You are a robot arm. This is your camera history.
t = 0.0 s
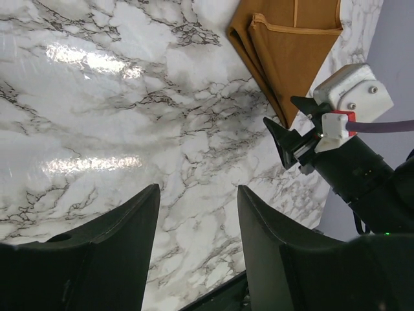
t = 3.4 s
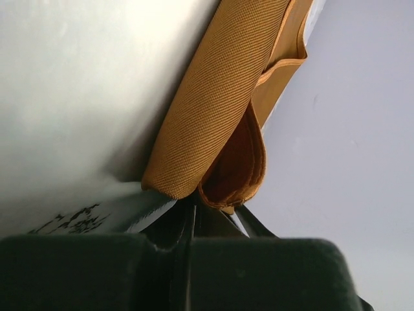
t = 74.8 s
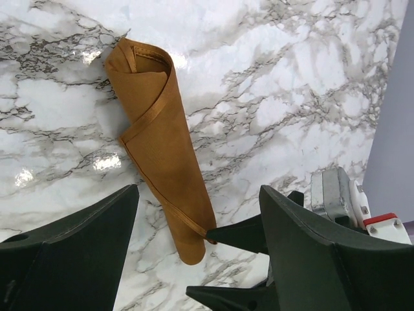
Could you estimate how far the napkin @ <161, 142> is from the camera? roughly 23.2 centimeters
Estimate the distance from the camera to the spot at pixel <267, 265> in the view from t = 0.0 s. roughly 7.5 centimeters
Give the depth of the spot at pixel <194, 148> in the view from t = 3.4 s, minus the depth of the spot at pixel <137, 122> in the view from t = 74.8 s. -14.1 centimeters
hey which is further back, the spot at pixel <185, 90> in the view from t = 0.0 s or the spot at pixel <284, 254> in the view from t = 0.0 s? the spot at pixel <185, 90> in the view from t = 0.0 s
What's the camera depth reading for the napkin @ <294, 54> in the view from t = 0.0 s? roughly 39.9 centimeters
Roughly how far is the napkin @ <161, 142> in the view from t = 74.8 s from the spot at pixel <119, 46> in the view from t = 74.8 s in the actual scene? roughly 8.7 centimeters
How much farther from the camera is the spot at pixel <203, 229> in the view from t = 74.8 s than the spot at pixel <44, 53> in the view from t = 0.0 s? 12.7 centimeters
